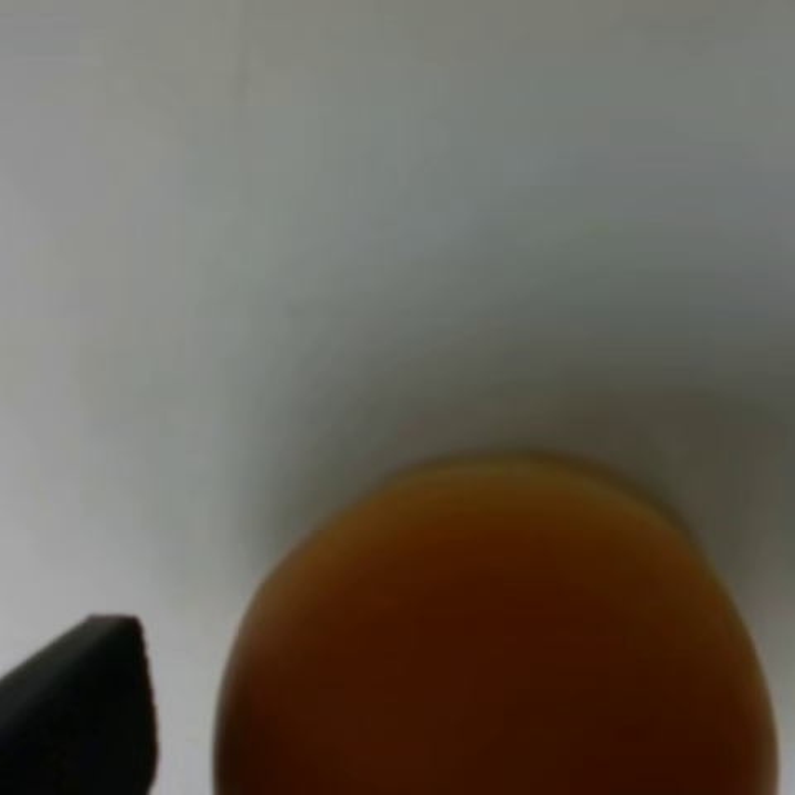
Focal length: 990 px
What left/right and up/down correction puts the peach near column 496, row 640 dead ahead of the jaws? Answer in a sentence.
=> Along its own axes, the gripper should go toward the peach near column 496, row 640 by 0.005 metres left and 0.008 metres up.
